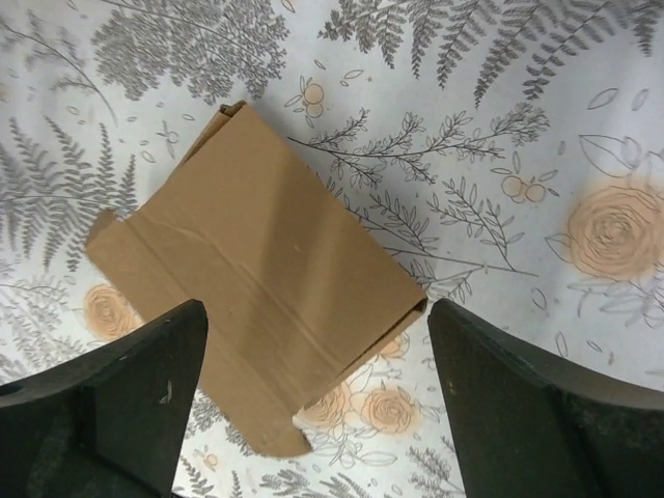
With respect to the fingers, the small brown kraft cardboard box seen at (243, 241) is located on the left.
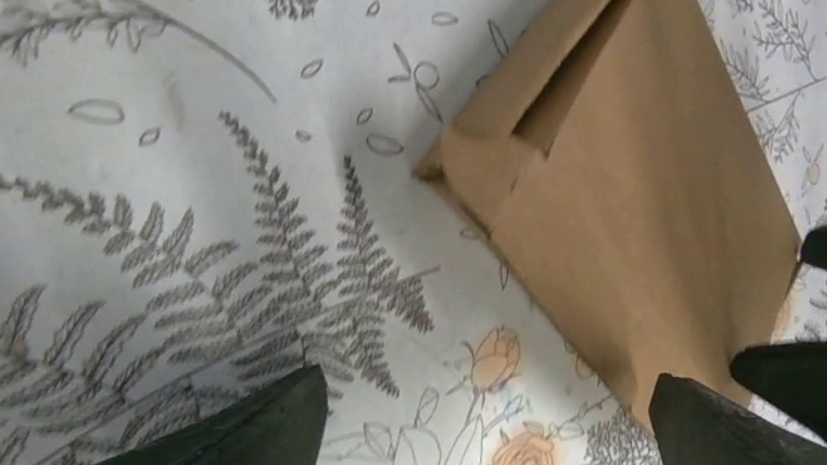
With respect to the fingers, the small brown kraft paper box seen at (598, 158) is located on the right.
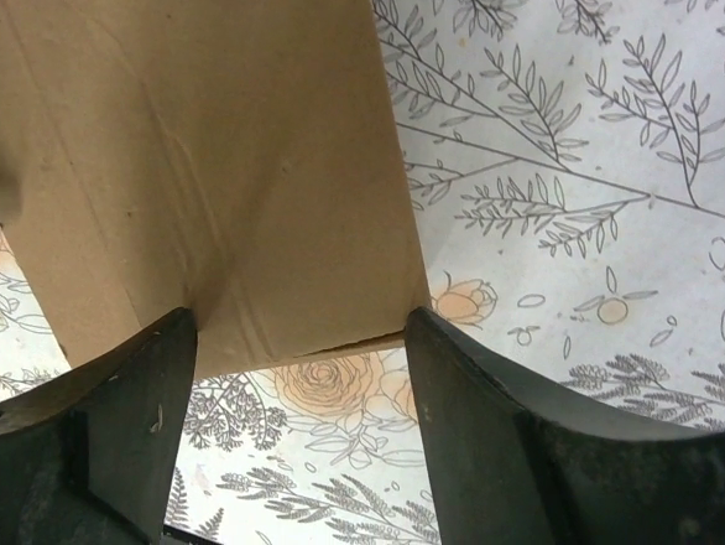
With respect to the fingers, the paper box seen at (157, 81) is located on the left.
